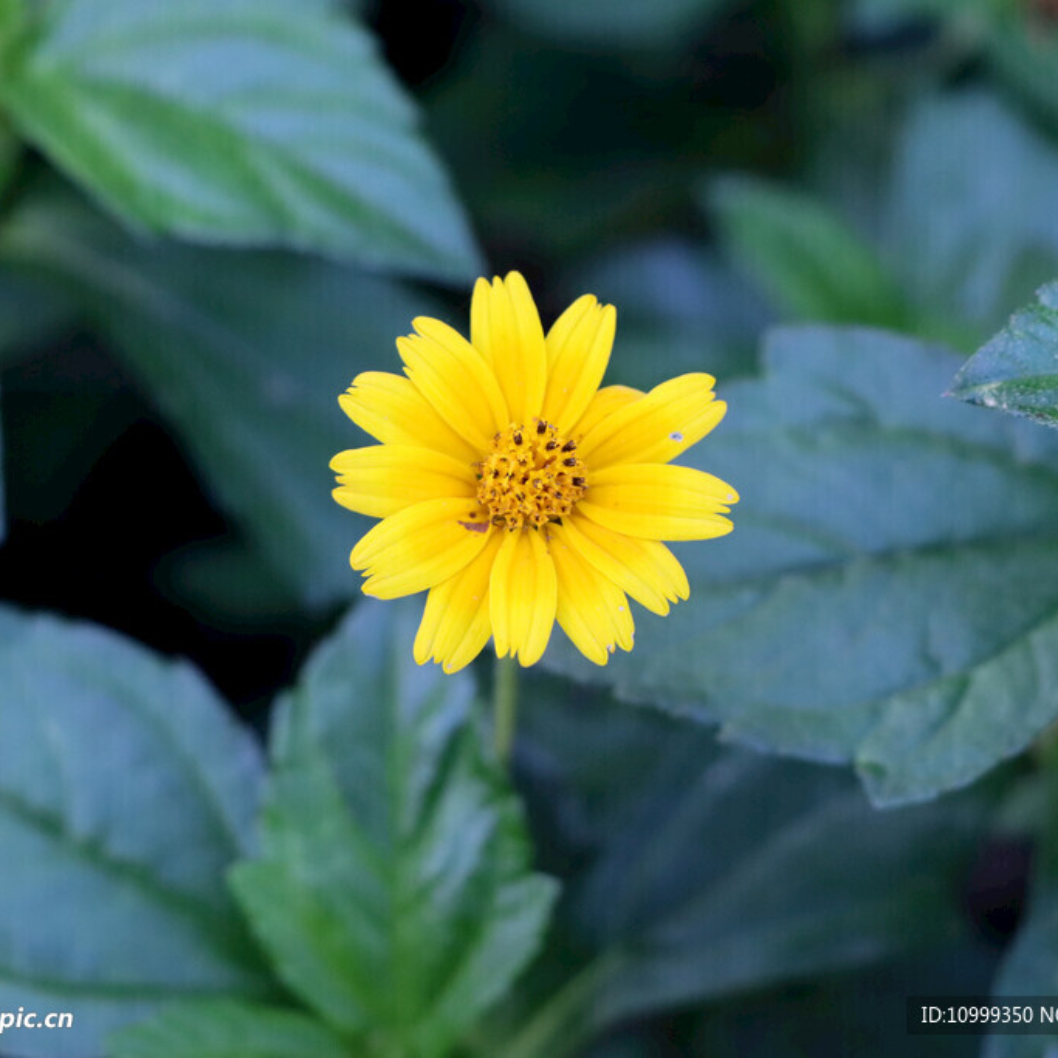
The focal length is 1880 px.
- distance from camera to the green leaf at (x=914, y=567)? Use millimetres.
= 132
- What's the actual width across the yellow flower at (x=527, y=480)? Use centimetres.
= 2.5
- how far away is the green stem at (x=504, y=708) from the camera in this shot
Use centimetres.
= 13.1
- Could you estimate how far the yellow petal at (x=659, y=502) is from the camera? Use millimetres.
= 117
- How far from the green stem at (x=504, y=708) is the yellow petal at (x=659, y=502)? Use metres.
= 0.022
